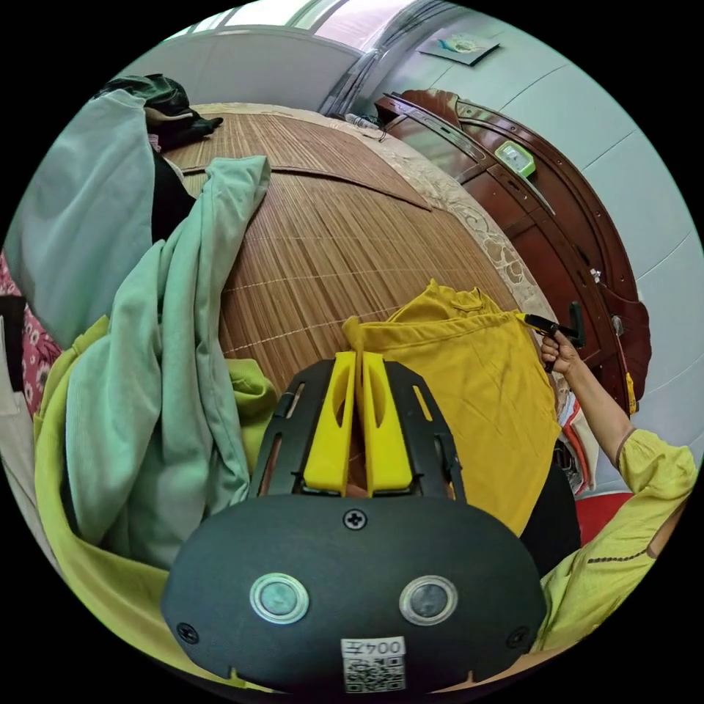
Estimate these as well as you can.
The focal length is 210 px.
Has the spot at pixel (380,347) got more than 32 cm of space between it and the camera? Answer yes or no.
No
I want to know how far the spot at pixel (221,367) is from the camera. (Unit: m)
About 0.132 m
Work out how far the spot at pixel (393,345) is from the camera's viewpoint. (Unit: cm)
About 24.1 cm
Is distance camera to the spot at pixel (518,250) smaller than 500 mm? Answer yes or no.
No
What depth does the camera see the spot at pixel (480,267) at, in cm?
About 58.3 cm
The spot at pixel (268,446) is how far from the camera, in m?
About 0.069 m
